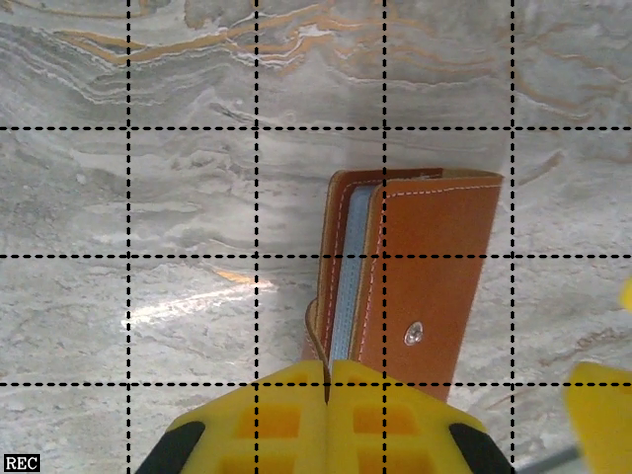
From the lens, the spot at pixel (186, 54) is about 0.114 metres away.
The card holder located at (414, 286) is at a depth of 0.126 metres.
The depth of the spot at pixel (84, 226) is 0.121 metres.
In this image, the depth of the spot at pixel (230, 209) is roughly 0.134 metres.
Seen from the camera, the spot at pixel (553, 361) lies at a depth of 0.219 metres.
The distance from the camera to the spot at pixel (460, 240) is 0.135 metres.
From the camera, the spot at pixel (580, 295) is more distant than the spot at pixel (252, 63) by 0.086 metres.
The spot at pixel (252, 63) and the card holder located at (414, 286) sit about 0.087 metres from each other.
